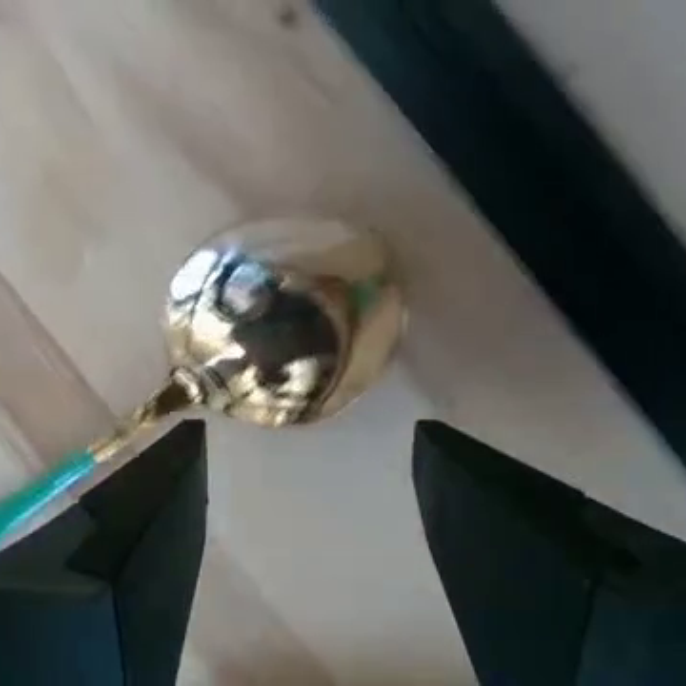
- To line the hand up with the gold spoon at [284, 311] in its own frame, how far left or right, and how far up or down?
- left 0.5 centimeters and up 2.4 centimeters
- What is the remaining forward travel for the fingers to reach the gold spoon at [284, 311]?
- 0.6 centimeters
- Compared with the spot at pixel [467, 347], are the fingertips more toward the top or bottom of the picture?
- bottom
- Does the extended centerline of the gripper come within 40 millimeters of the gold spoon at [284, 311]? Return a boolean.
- true
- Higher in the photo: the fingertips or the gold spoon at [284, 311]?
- the gold spoon at [284, 311]
